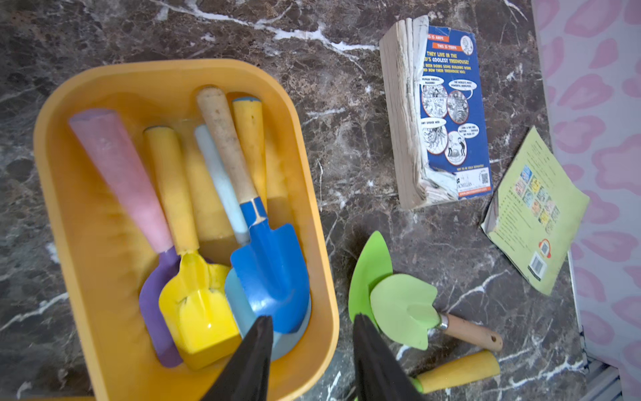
- As a shutter curtain closes across the frame starting from the left, which is hidden last, the purple shovel @ (98,128) or the blue shovel @ (270,266)?
- the blue shovel
- If the image were flipped only top to bottom, which side of the purple shovel @ (98,128) would the blue shovel @ (270,266) be on, left or right?
- right
